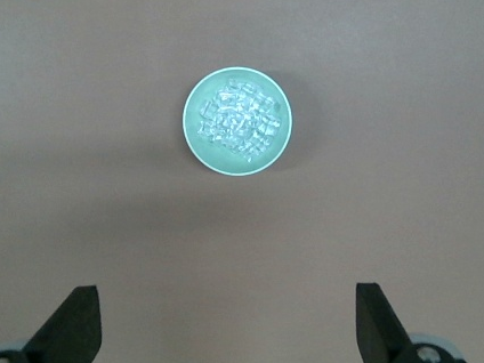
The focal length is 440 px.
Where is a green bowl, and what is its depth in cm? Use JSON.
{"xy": [215, 155], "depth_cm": 57.4}
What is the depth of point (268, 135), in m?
0.572
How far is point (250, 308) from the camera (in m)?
0.631
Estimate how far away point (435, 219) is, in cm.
60.9
